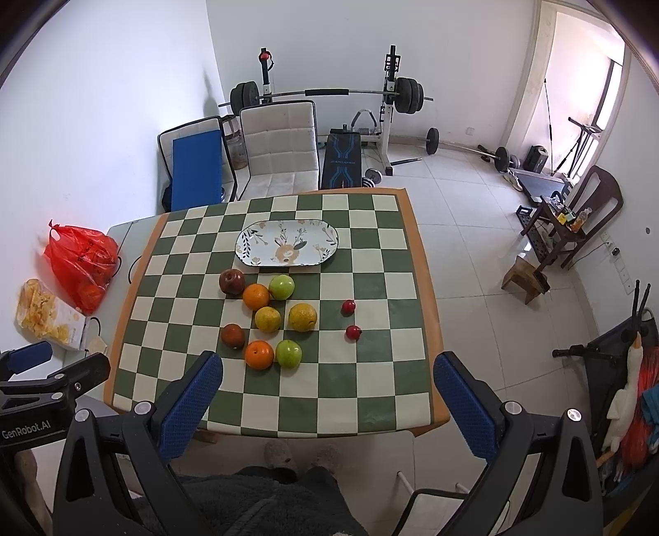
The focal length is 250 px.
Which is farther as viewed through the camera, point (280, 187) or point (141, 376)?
point (280, 187)

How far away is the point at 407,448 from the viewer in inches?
38.22

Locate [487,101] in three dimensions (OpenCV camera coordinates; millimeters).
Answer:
(1660, -1847, 1741)

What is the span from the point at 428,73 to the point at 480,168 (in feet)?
3.779

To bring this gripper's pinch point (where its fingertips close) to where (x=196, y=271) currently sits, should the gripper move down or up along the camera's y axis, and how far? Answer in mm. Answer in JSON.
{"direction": "up", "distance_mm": 61}

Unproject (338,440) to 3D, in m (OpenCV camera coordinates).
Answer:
(0.051, 0.739, 1.005)

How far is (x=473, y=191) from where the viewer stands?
195.4cm

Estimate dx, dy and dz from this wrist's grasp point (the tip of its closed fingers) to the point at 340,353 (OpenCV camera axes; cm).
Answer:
(2.6, 12.3, 40.4)

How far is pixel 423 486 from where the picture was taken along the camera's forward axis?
852 millimetres

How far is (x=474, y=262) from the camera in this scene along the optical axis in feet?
5.040

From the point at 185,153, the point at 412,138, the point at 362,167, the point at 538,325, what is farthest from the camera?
the point at 412,138

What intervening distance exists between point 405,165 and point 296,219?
182.0cm

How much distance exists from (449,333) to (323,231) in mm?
1011

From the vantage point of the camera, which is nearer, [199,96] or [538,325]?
[538,325]

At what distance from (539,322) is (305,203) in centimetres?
169.0

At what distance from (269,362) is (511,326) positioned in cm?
150.7

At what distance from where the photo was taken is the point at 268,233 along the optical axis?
0.704m

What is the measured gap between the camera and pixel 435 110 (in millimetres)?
1963

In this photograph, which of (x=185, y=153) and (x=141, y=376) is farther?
(x=185, y=153)

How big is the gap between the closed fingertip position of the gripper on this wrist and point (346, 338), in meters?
0.433

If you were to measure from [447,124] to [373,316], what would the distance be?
2.568 m

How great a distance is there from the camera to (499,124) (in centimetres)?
194.7

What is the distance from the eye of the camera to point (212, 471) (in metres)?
0.909

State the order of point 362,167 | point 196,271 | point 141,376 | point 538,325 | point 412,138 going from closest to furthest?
1. point 141,376
2. point 196,271
3. point 538,325
4. point 362,167
5. point 412,138

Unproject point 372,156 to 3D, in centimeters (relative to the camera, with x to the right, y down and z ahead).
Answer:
(43.4, -117.9, 220.8)

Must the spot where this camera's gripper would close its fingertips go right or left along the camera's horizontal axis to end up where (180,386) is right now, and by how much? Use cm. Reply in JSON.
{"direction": "left", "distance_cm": 6.1}

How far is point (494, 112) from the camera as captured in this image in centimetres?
183.4
